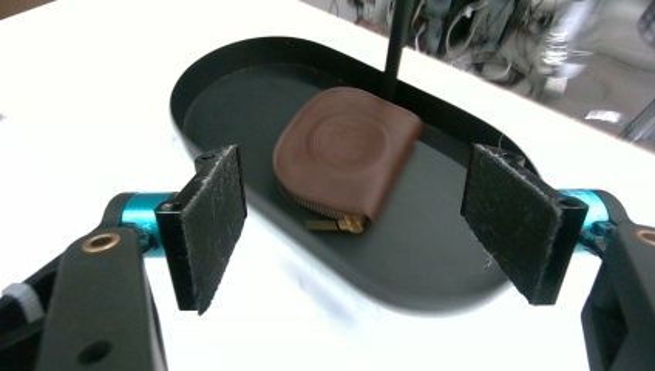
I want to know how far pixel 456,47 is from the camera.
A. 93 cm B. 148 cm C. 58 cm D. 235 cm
B. 148 cm
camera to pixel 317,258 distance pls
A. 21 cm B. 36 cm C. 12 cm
A. 21 cm
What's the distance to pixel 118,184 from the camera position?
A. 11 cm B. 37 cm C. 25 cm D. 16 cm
C. 25 cm
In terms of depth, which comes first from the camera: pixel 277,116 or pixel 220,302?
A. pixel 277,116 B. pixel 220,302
B. pixel 220,302
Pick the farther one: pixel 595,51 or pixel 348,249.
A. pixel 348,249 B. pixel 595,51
B. pixel 595,51
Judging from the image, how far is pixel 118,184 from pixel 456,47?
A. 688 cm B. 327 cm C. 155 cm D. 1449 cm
C. 155 cm
